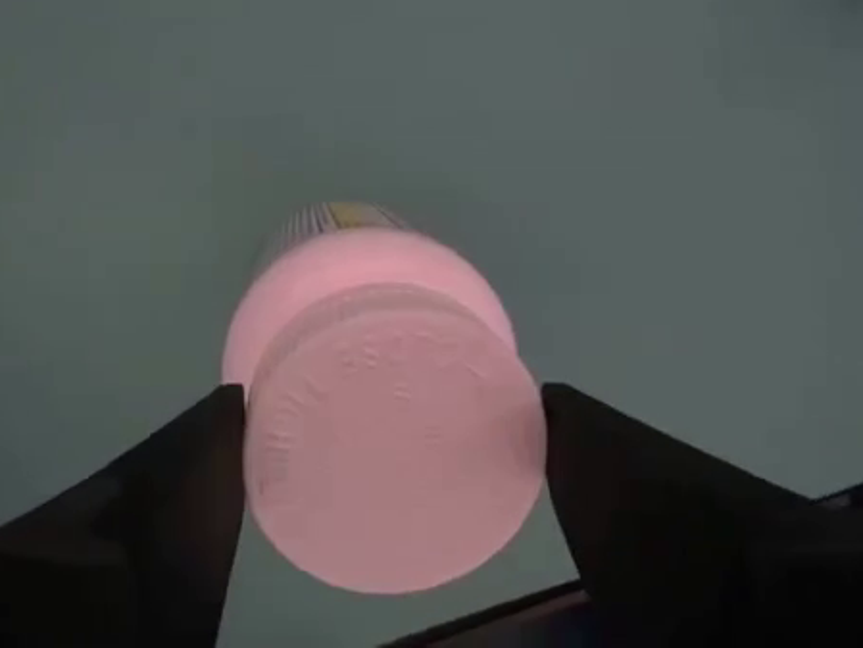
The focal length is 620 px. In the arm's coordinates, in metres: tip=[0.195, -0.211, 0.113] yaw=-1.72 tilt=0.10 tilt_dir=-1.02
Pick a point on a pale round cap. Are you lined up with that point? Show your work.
Pale round cap: pixel (396, 439)
Going straight down, the gripper lands at: (397, 417)
Error right in the image ≈ -0.002 m
Error up in the image ≈ 0.003 m
Image right, in the arm's axes = (cos(yaw), sin(yaw)) = (cos(-1.72), sin(-1.72)) = (-0.149, -0.989)
Image up, in the arm's axes = (-sin(yaw), cos(yaw)) = (0.989, -0.149)
Move = error right × image right + error up × image up = -0.002 × (-0.149, -0.989) + 0.003 × (0.989, -0.149) = (0.003, 0.002) m
Target = tip + move = (0.195, -0.211) + (0.003, 0.002) = (0.198, -0.209) m
Distance to move = √(0.003² + 0.002²) = 0.004 m
Lined up (within 0.02 m)? 0.004 < 0.02, so yes
